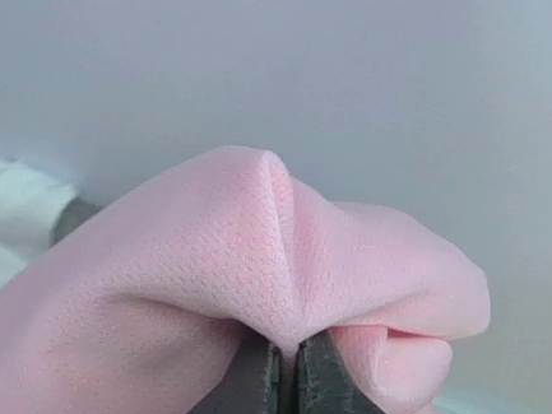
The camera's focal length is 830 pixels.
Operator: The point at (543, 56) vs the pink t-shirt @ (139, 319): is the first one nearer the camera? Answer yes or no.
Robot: No
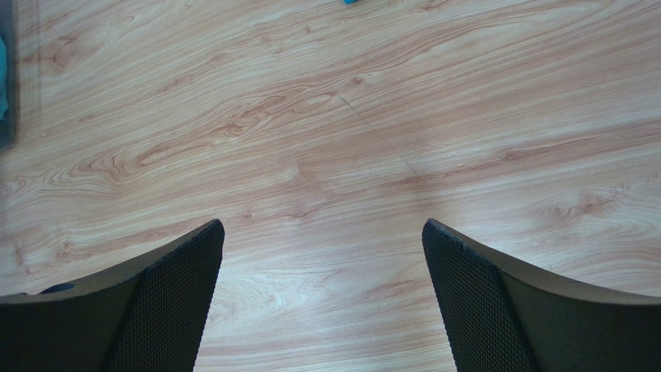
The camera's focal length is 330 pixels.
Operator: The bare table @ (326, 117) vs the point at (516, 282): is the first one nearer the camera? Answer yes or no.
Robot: No
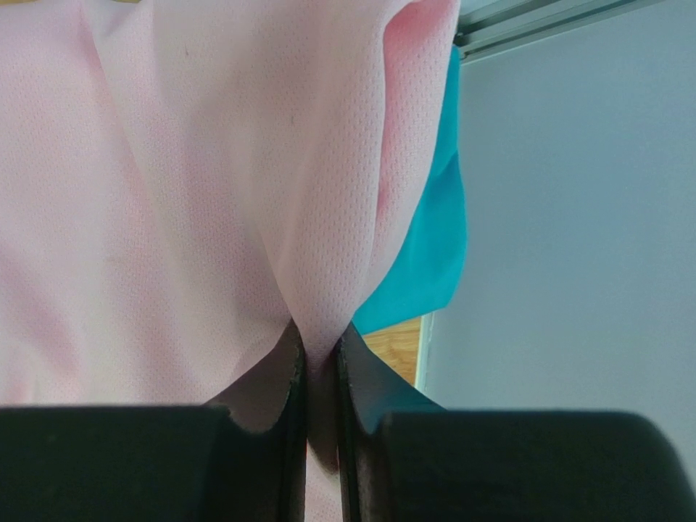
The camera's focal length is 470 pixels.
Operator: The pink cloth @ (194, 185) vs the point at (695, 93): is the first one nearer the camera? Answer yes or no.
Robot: Yes
